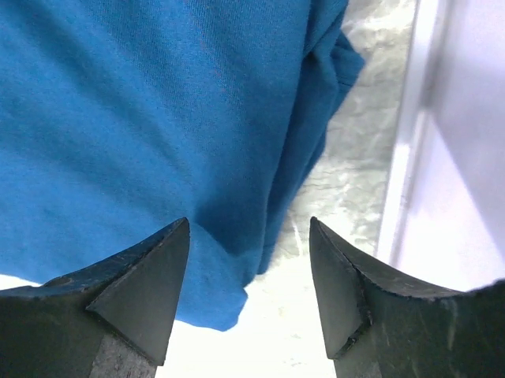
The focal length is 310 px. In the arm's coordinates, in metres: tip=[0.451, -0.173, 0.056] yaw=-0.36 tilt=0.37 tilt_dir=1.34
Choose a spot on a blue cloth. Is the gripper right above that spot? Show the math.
Blue cloth: pixel (151, 112)
Where the gripper would land: (247, 224)
Error right in the image ~ -0.039 m
Error up in the image ~ 0.055 m
Image right, in the arm's axes = (cos(yaw), sin(yaw)) = (cos(-0.36), sin(-0.36)) = (0.936, -0.352)
Image up, in the arm's axes = (-sin(yaw), cos(yaw)) = (0.352, 0.936)
Move = error right * image right + error up * image up = -0.039 * (0.936, -0.352) + 0.055 * (0.352, 0.936) = (-0.017, 0.065) m
New position = tip + move = (0.451, -0.173) + (-0.017, 0.065) = (0.434, -0.108) m
Distance to move = sqrt((-0.017)**2 + 0.065**2) = 0.067 m
Lined up (within 0.02 m)? 0.067 >= 0.02, so no
